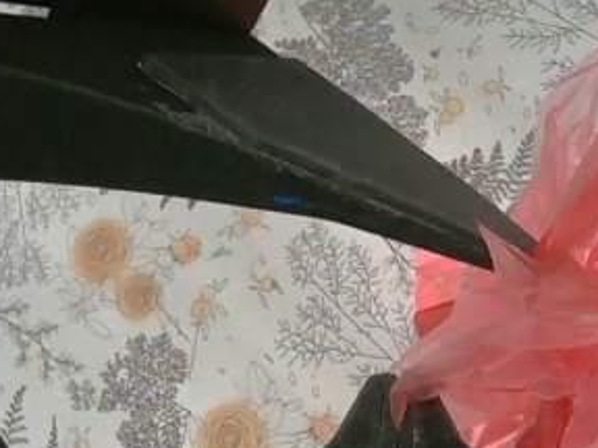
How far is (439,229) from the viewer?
0.457ft

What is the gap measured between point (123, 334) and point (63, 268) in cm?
6.3

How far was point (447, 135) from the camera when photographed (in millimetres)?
460

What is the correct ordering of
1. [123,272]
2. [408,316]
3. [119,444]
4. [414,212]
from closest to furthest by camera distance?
[414,212] < [408,316] < [119,444] < [123,272]

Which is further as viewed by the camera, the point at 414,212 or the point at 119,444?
the point at 119,444

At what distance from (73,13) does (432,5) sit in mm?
380

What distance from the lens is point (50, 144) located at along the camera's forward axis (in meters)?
0.123

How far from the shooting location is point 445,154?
0.456m

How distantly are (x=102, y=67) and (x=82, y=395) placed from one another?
39.3 centimetres

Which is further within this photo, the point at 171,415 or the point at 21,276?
the point at 21,276

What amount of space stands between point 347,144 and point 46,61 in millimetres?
50

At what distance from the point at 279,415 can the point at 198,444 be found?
49mm

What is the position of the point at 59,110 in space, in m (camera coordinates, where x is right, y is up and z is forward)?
(-0.033, 0.016, 0.121)

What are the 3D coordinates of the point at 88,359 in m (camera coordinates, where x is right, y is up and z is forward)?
(-0.122, -0.080, 0.492)

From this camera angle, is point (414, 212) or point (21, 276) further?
point (21, 276)

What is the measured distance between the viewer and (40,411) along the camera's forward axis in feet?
1.610

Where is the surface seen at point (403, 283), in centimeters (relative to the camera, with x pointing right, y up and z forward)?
(5.7, -3.2, 43.9)

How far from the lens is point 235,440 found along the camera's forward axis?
0.443 m

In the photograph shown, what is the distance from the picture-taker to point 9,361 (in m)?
0.510

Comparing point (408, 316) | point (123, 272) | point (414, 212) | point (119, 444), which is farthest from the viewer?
point (123, 272)

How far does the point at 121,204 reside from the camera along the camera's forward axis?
52.0 cm

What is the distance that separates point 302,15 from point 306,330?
0.200m

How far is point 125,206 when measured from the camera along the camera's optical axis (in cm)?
51.8
